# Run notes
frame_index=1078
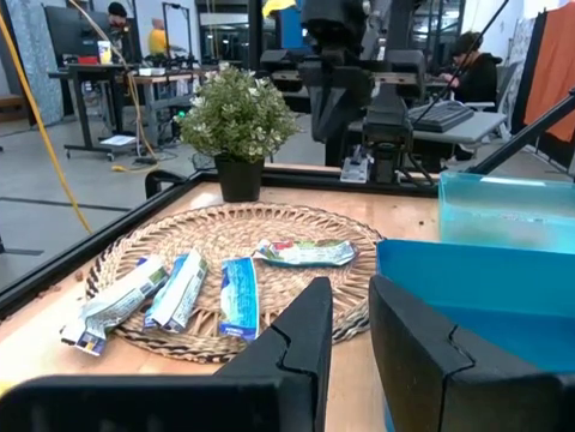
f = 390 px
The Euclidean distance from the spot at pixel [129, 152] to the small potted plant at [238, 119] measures 409 centimetres.
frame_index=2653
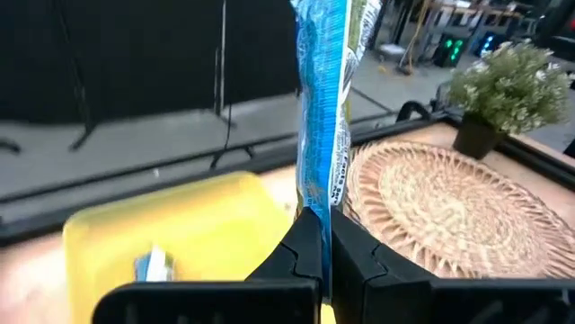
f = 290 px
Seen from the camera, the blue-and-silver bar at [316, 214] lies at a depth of 10 centimetres.
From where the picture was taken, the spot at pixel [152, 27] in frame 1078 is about 422 centimetres away.
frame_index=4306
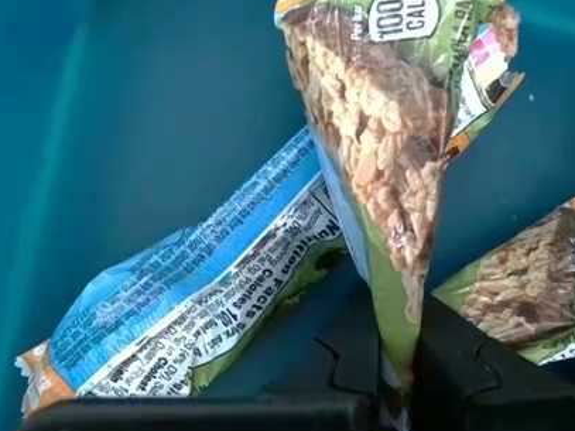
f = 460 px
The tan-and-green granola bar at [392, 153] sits 8 centimetres from the camera.
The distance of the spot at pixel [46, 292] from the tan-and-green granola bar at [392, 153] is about 9 centimetres.
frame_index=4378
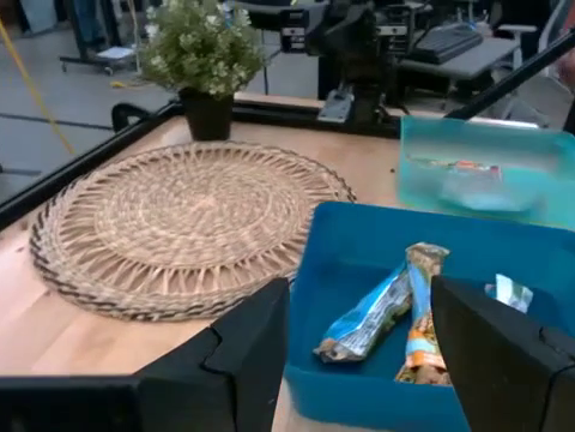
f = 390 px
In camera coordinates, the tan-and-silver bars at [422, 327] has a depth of 28 centimetres.
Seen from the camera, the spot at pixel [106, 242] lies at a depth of 42 centimetres.
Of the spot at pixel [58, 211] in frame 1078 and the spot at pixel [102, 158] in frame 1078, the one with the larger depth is the spot at pixel [102, 158] in frame 1078.
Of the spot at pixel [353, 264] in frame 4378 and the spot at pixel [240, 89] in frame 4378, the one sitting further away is the spot at pixel [240, 89] in frame 4378.
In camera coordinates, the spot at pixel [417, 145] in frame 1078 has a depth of 105 centimetres.
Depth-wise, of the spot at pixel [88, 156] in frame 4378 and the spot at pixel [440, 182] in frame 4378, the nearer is the spot at pixel [440, 182] in frame 4378.
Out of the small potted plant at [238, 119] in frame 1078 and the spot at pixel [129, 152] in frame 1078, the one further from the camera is the spot at pixel [129, 152] in frame 1078.
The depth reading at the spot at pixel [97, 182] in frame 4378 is 53 centimetres.
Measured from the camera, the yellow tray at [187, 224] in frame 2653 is 35 centimetres away.
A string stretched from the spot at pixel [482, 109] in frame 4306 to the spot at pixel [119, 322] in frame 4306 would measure 9 centimetres.
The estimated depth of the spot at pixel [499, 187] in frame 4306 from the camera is 12 centimetres.
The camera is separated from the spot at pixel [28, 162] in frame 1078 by 419 centimetres.
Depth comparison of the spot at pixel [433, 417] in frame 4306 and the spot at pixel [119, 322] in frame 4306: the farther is the spot at pixel [119, 322] in frame 4306.
